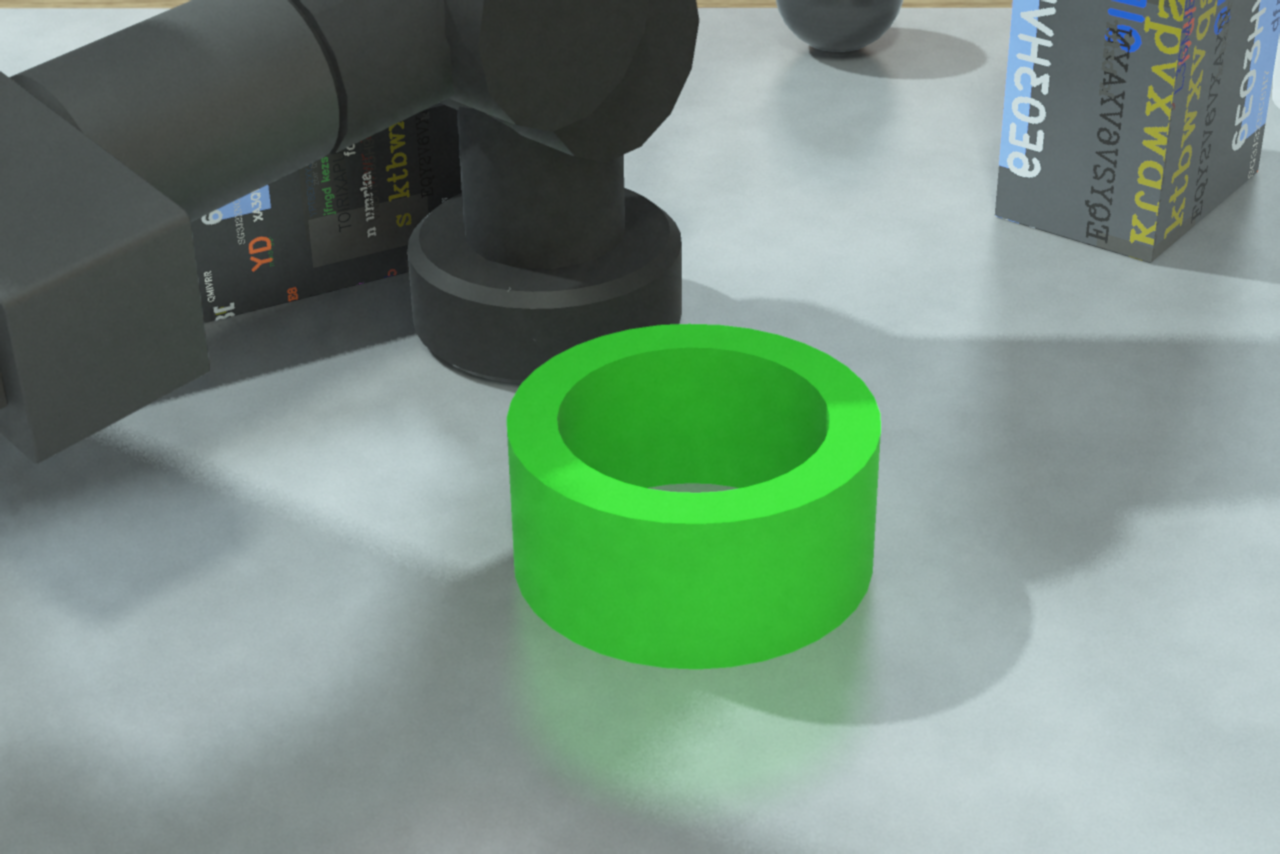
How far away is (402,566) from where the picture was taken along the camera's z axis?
0.622 m

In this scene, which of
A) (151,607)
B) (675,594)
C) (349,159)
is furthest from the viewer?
(349,159)

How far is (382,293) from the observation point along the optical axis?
76.1 cm

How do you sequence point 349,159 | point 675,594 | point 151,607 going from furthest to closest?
point 349,159 → point 151,607 → point 675,594

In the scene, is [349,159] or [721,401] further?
[349,159]

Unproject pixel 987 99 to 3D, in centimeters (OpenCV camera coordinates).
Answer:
(14.5, -13.6, 89.6)

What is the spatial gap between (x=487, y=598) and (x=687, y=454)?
0.082 m

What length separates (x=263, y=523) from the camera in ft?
2.104

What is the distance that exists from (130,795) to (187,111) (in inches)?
6.88

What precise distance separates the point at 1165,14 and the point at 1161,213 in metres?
0.075

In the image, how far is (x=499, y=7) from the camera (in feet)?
1.948

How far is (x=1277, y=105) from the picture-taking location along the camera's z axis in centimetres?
88.6

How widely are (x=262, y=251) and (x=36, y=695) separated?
21.4 centimetres

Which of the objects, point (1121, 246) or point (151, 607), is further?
point (1121, 246)

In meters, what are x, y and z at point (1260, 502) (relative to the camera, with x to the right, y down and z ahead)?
(0.186, 0.023, 0.644)

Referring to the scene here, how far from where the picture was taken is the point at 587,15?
622 millimetres

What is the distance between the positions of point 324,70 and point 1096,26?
29.7 cm

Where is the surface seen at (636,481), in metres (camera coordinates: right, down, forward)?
(-0.001, 0.017, 0.651)

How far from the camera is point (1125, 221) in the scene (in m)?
0.770

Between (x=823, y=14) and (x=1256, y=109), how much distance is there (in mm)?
192

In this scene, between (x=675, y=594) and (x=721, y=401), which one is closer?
(x=675, y=594)

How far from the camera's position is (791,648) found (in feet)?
1.920

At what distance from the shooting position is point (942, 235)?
793 millimetres
